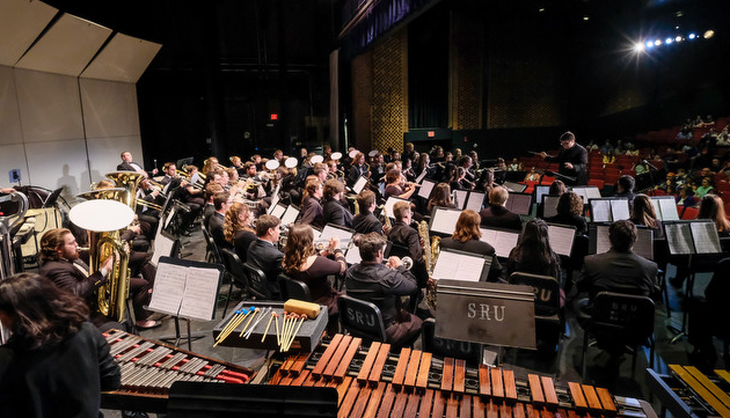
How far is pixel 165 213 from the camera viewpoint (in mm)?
6622

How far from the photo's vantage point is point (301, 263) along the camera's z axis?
4.03 metres

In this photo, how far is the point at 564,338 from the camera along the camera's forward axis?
4.66 m

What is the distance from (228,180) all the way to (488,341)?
6.88 m

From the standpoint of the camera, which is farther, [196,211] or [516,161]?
[516,161]

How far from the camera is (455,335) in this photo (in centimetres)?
266

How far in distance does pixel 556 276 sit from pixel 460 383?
7.14 ft

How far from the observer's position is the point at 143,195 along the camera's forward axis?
8102 mm

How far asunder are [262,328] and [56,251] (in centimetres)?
222

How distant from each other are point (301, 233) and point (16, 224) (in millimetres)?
2415

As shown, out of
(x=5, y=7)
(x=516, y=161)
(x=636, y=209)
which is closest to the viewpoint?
(x=636, y=209)

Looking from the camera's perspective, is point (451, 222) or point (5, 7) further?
point (5, 7)

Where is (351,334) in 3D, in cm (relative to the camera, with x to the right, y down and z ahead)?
(-11, 108, 385)

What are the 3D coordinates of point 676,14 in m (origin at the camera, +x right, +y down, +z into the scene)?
(11.96, -7.48, 16.35)

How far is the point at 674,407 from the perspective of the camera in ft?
8.19

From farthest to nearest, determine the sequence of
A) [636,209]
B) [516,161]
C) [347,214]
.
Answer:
[516,161], [347,214], [636,209]

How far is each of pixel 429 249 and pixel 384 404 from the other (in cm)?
316

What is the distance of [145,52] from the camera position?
1293cm

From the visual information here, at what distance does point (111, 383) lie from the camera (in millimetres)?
2385

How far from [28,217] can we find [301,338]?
21.7ft

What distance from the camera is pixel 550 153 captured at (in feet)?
56.1

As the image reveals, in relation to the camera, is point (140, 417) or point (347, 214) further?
point (347, 214)

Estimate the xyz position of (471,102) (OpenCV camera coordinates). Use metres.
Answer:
(4.13, -4.16, 16.91)
